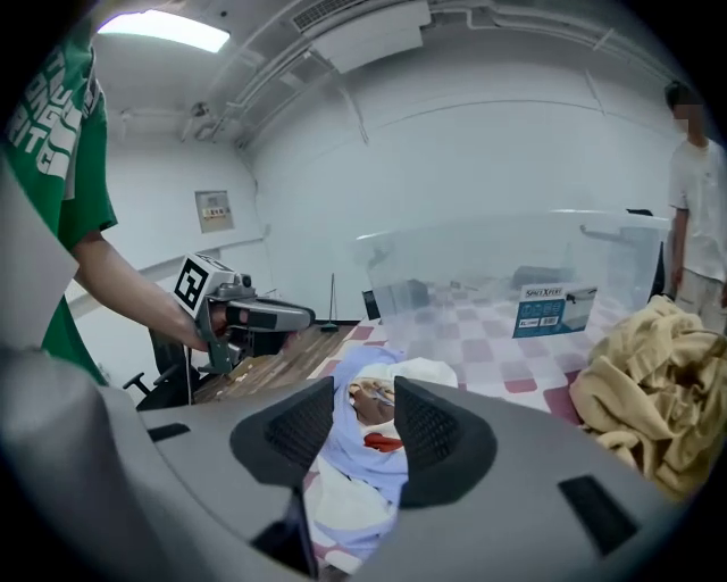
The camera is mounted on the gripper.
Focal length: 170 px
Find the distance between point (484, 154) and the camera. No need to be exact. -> 1.02 m
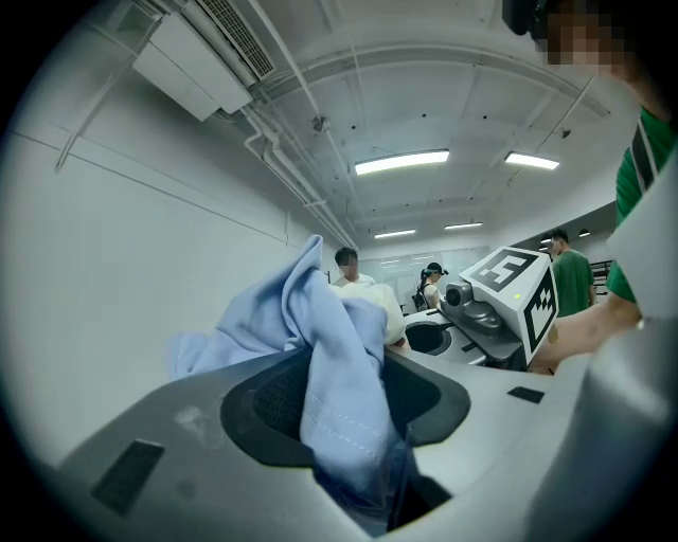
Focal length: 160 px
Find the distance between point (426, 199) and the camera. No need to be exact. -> 4.18 m
